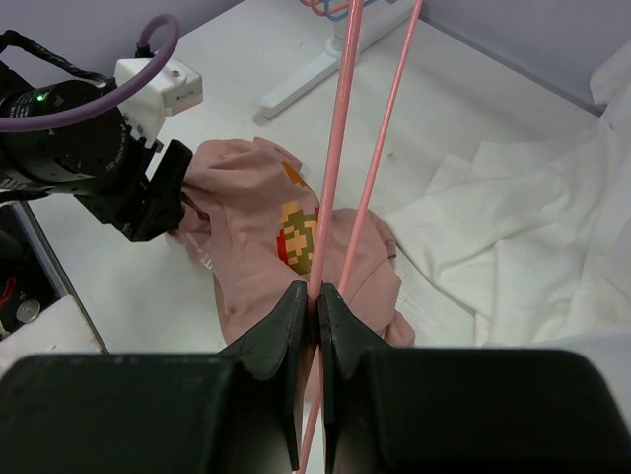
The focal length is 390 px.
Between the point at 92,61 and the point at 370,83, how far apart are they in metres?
0.497

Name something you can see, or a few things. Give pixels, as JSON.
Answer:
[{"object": "rod", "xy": [336, 148]}]

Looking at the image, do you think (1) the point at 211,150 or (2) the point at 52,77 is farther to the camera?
(2) the point at 52,77

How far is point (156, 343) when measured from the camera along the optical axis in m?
0.453

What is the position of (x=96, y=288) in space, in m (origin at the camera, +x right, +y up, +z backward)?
(-0.277, -0.068, -0.495)

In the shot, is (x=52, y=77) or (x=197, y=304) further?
(x=52, y=77)

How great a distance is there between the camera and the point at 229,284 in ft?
1.401

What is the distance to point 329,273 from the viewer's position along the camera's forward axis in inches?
16.84

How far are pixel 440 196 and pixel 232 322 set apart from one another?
0.969 feet

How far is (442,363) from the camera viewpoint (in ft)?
0.111

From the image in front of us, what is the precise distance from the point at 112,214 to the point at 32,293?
26.5cm

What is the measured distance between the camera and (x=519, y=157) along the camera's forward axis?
516 mm

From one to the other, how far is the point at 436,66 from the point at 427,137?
153 mm

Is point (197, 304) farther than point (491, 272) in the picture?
Yes

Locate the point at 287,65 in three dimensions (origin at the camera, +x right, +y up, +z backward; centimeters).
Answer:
(-4.2, 28.9, -66.0)

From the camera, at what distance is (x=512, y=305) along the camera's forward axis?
40.5 centimetres

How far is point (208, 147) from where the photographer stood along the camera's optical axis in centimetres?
50.0

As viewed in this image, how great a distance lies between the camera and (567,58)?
0.558 m
